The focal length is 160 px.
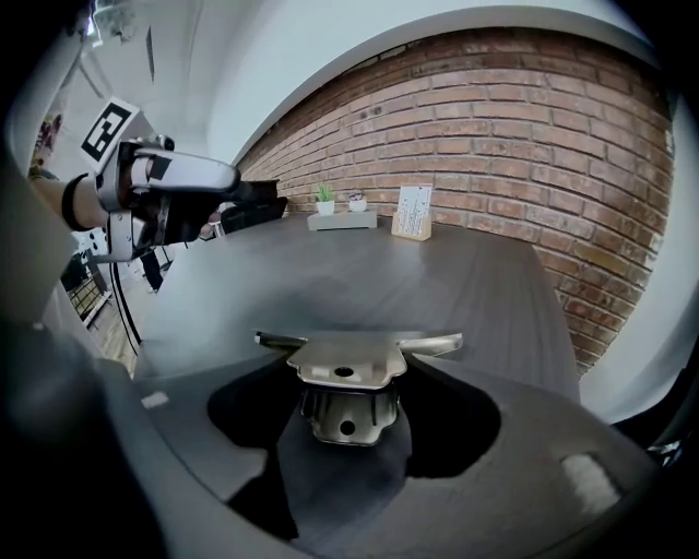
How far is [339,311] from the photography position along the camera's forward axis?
203 mm

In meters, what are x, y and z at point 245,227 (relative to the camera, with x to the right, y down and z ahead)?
(-0.655, -0.301, 0.917)

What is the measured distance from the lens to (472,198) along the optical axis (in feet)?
1.39

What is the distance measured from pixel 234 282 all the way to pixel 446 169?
0.66 m

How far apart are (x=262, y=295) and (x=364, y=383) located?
0.772ft

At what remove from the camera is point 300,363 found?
7.3cm

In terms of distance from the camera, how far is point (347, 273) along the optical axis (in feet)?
0.94

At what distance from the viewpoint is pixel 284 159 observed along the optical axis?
989 millimetres

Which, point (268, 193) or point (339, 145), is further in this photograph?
point (268, 193)

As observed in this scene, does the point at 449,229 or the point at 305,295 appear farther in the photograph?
the point at 449,229

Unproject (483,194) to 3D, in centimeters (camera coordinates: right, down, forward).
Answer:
(40.6, -24.7, 39.7)

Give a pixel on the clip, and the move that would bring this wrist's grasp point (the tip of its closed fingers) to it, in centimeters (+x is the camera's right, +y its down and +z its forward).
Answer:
(347, 359), offset (0.6, -1.1, -2.8)

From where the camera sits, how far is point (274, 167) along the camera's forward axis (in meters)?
1.11

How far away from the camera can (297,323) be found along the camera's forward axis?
18.9cm

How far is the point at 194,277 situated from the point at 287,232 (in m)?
0.36

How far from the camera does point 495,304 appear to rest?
17.9 cm

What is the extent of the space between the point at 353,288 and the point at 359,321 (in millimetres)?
67

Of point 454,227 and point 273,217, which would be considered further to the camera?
point 273,217
